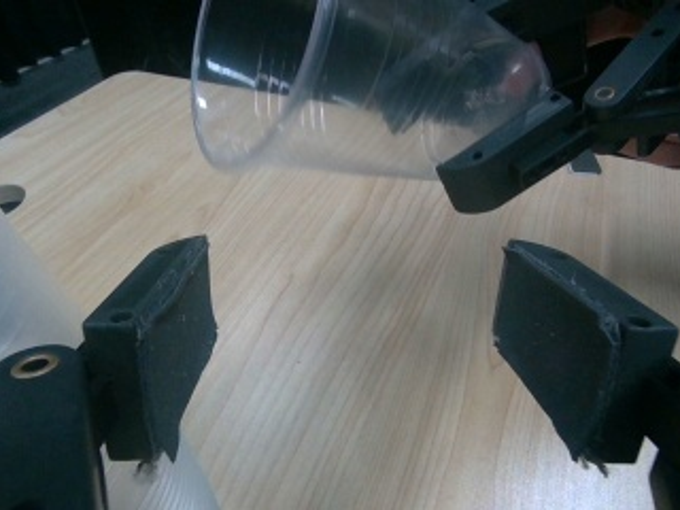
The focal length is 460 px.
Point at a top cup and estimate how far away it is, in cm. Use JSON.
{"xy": [347, 86], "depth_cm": 9.6}
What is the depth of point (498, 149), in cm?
13.0
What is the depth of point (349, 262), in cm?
30.3
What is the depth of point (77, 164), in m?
0.405
